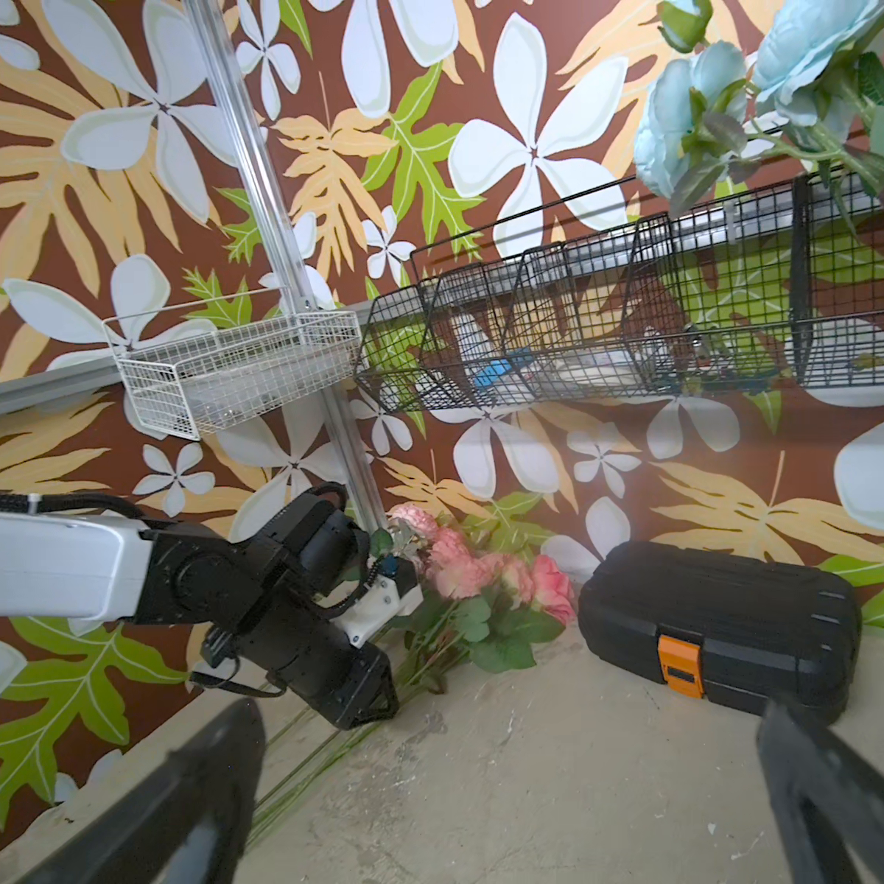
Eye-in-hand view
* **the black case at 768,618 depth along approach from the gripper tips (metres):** 0.268
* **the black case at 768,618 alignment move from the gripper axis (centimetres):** right: 22.9 / down: 24.0
